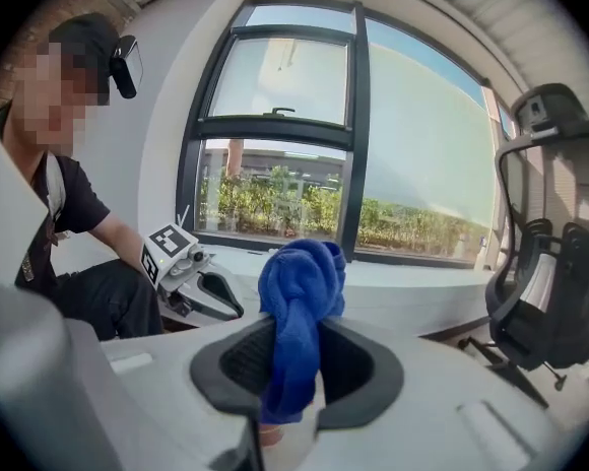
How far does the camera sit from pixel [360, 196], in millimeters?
709 millimeters.
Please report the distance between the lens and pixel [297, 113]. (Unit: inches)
27.9 inches.
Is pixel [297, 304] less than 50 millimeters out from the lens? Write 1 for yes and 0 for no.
0
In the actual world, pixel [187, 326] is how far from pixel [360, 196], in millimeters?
1027 millimeters.
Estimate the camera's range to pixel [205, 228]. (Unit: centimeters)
87.0 centimeters.
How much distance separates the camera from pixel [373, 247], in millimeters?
859 millimeters.
